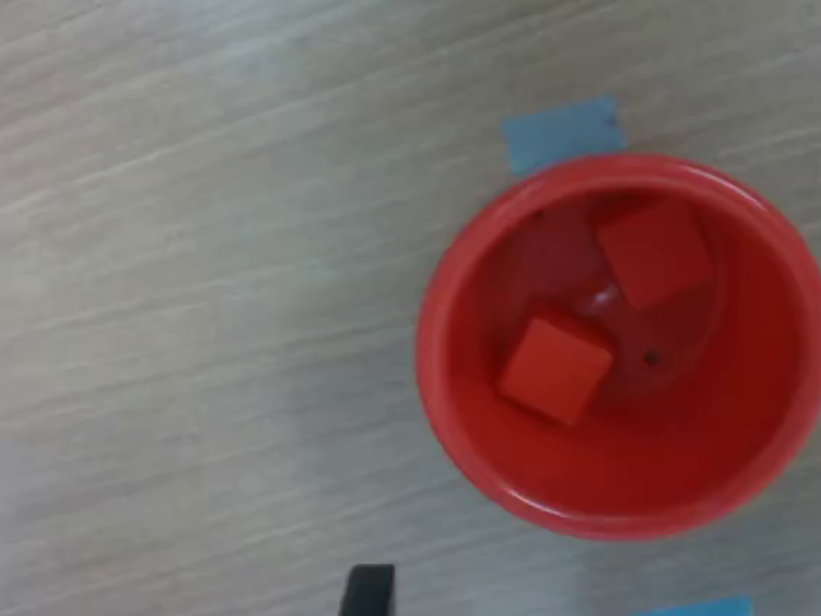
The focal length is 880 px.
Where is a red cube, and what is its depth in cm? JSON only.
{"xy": [560, 362], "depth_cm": 25.0}
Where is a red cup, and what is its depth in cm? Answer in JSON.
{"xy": [708, 401], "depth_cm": 25.1}
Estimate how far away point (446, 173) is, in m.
0.270
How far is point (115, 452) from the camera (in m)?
0.302
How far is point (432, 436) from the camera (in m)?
0.294
